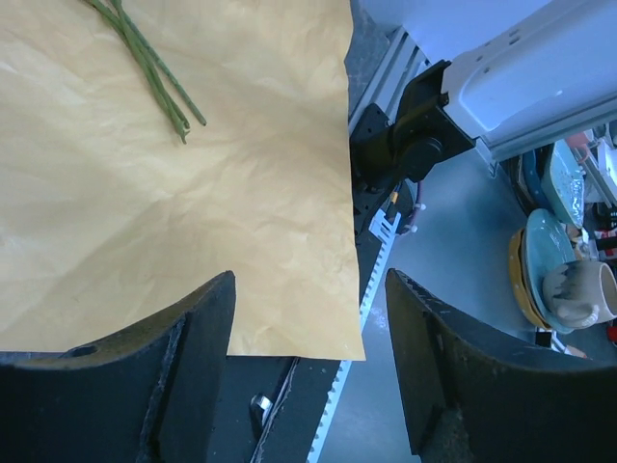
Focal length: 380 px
How far are the spot at pixel x=34, y=236 and the spot at pixel x=165, y=394 from each other in centimeters?
=> The estimated distance from the spot at pixel x=165, y=394 to the spot at pixel x=34, y=236 is 22.8cm.
Let me know the depth of the spot at pixel x=165, y=394. In centimeters, please.
=> In this image, the depth of the spot at pixel x=165, y=394 is roughly 8.1cm.
From the camera's point of view, is the spot at pixel x=208, y=36 or the spot at pixel x=596, y=320 farther away?
=> Of the spot at pixel x=596, y=320 and the spot at pixel x=208, y=36, the one sitting further away is the spot at pixel x=596, y=320.
Please report the distance between the lens and the spot at pixel x=415, y=62. In centimeters, please.
=> In this image, the depth of the spot at pixel x=415, y=62 is roughly 62.0cm.
Say which is nearer to the lens: the spot at pixel x=562, y=311 or the spot at pixel x=34, y=236.
=> Checking the spot at pixel x=562, y=311 against the spot at pixel x=34, y=236, the one with less depth is the spot at pixel x=34, y=236.
Calculate the distance from the spot at pixel x=208, y=36 to the spot at pixel x=415, y=62. In centimeters, please.
=> The Euclidean distance from the spot at pixel x=208, y=36 to the spot at pixel x=415, y=62 measures 38.0cm.
